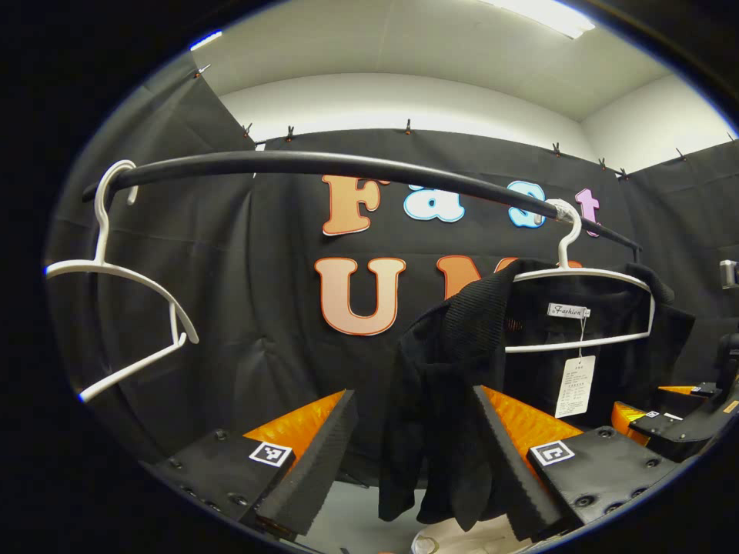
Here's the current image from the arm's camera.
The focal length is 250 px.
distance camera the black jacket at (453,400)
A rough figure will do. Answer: 21 centimetres.
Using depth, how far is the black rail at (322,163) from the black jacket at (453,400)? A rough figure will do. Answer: Roughly 27 centimetres.
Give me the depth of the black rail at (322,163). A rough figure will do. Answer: It's 16 centimetres away.
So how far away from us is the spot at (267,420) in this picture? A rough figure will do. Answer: Around 79 centimetres.
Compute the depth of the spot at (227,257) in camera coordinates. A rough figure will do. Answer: 84 centimetres.
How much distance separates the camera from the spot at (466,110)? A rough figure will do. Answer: 133 centimetres or so.
